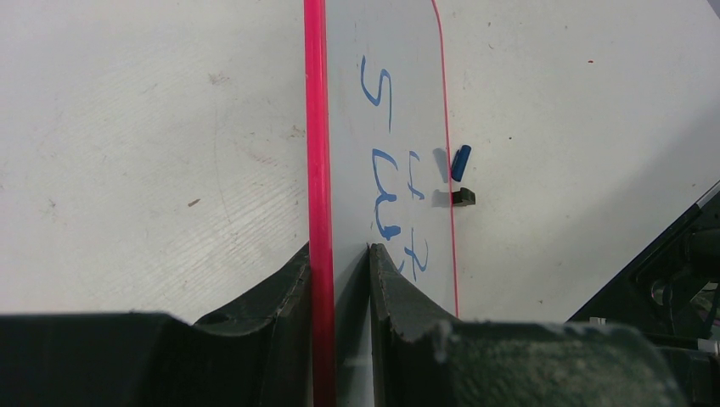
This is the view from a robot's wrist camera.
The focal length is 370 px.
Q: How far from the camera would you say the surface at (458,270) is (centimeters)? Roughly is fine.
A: 40 centimeters.
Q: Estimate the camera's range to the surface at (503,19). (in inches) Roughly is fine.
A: 18 inches.
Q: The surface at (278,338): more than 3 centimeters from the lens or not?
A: Yes.
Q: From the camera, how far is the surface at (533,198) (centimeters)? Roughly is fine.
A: 43 centimeters.
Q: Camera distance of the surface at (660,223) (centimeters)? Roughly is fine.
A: 46 centimeters.
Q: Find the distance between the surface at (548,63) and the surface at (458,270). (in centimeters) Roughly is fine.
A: 28 centimeters.
